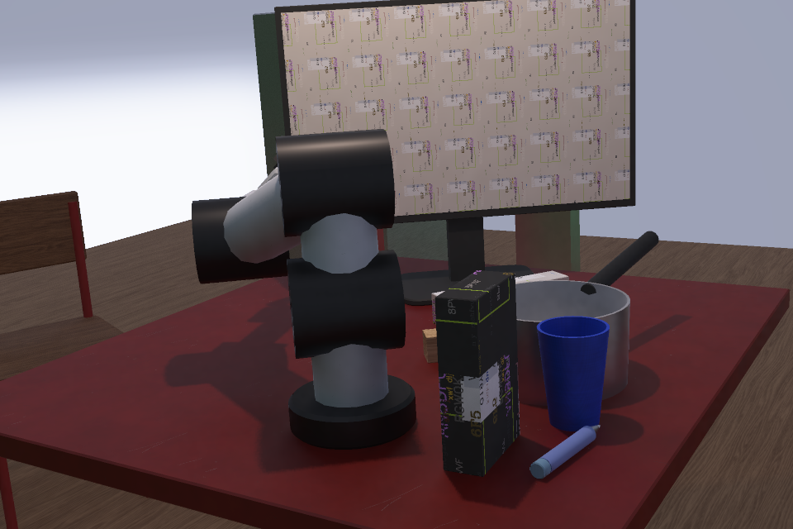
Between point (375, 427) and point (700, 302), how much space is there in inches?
24.68

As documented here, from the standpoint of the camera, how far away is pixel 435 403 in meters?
1.05

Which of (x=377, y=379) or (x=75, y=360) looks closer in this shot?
(x=377, y=379)

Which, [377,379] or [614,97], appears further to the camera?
[614,97]

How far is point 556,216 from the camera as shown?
106.89 inches

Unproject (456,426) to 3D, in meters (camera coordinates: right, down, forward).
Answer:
(0.055, 0.148, 0.876)

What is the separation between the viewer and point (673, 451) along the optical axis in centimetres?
90.5

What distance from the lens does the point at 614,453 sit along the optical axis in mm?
909

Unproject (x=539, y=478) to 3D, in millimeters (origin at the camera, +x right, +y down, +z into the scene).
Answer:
(130, 194, 864)

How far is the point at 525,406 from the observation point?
1.03m

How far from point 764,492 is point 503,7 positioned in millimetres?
1740

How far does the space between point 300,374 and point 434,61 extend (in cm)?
53.3

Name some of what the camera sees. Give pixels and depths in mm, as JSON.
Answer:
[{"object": "cup", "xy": [573, 369], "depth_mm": 938}, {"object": "monitor", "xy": [472, 107], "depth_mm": 1445}]

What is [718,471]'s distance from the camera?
8.877 ft

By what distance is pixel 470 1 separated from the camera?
1.41m

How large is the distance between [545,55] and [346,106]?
308 millimetres

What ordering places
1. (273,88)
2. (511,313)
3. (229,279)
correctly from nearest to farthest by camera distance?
(511,313), (229,279), (273,88)

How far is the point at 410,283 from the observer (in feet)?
4.99
